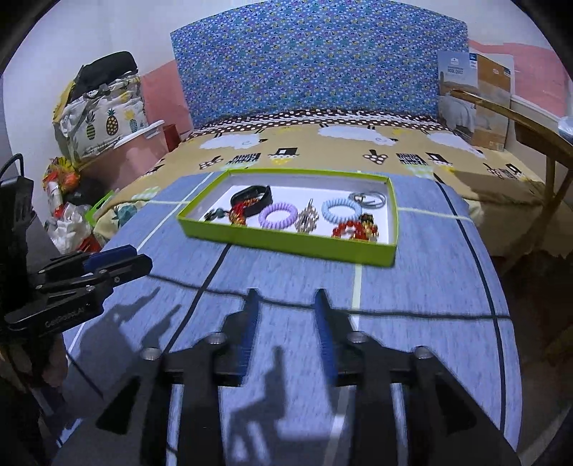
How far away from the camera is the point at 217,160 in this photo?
0.73m

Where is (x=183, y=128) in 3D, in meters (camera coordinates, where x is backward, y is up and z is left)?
(-1.335, 0.814, 0.735)

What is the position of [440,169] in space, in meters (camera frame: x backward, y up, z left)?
(-0.530, 0.219, -0.480)

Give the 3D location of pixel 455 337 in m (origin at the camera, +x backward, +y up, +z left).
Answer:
(-0.138, -0.087, -0.152)

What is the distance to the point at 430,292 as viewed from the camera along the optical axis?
0.18m

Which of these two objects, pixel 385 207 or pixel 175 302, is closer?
pixel 175 302

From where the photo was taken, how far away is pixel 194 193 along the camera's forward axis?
403 mm

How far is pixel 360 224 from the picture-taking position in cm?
24.7

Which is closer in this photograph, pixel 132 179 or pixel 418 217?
pixel 418 217

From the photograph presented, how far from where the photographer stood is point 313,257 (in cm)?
24.0

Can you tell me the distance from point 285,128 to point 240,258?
0.91 m

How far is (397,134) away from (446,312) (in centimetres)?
92.7

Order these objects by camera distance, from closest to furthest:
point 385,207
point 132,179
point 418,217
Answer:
1. point 418,217
2. point 385,207
3. point 132,179

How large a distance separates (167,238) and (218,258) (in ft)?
0.36

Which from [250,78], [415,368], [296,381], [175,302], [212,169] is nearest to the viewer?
[415,368]

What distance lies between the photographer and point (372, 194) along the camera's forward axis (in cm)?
31.4

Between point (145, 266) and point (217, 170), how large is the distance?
545 mm

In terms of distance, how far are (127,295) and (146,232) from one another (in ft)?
0.45

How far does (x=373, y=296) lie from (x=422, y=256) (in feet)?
0.28

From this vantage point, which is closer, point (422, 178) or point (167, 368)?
point (167, 368)

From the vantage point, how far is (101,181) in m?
0.87

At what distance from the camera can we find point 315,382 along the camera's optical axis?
14.0 centimetres

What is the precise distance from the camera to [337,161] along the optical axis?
1.989 ft
